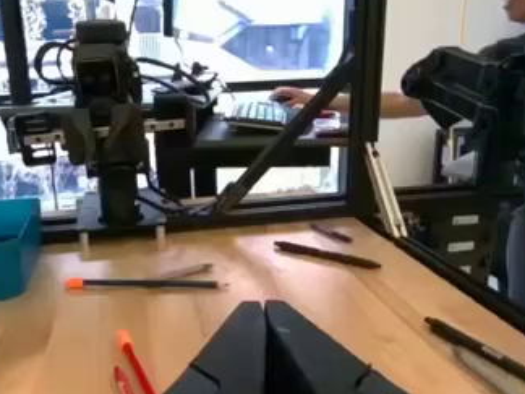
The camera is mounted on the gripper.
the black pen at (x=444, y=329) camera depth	18.4 inches.
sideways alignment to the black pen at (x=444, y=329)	Right 7.6 inches.
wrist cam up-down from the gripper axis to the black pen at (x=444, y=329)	Down 7.2 inches.
